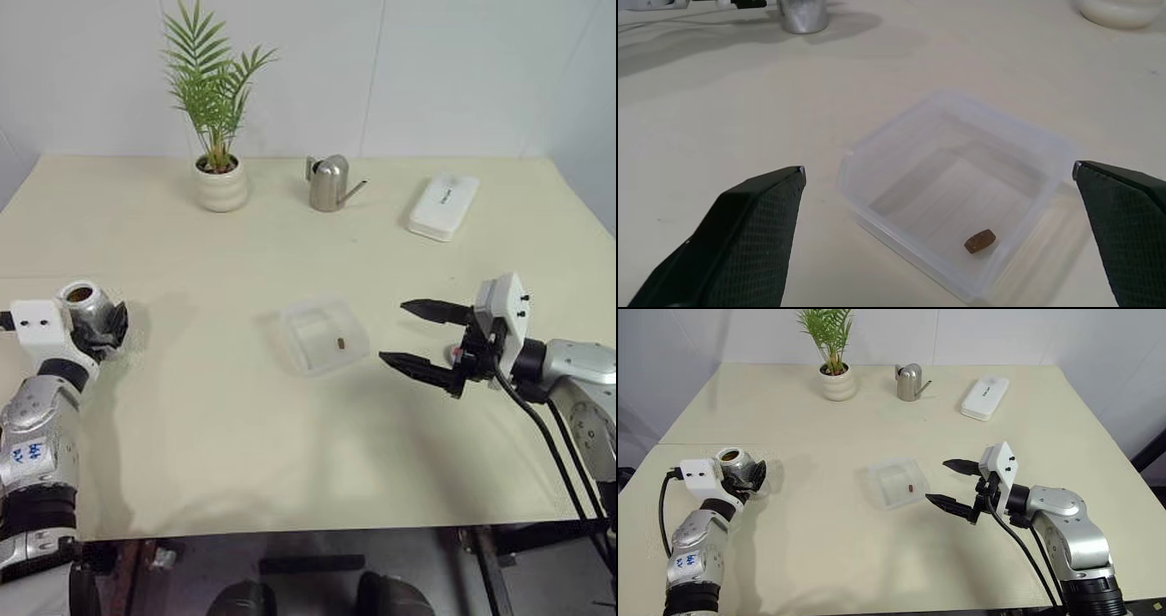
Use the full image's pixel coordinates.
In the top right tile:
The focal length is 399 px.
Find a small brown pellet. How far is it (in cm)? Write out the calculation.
Location: (979, 241)
Edge pixels: (966, 248), (994, 234)
Span in pixels = √((994 - 966)² + (248 - 234)²) = 31 px
Actual span ≈ 1.9 cm
Distance = focal length × actual span / span in pixels = 399 × 1.9 / 31 = 24.5 cm
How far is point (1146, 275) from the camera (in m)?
0.074
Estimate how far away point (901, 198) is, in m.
0.270
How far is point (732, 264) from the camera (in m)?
0.063
